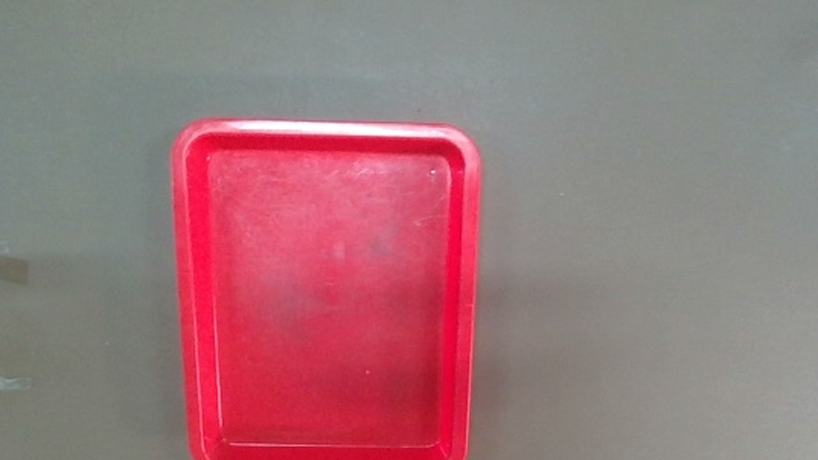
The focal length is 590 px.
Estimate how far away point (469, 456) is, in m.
0.599
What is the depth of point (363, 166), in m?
0.530
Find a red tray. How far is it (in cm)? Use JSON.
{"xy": [326, 235], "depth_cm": 54.3}
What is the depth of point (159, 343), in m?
0.564
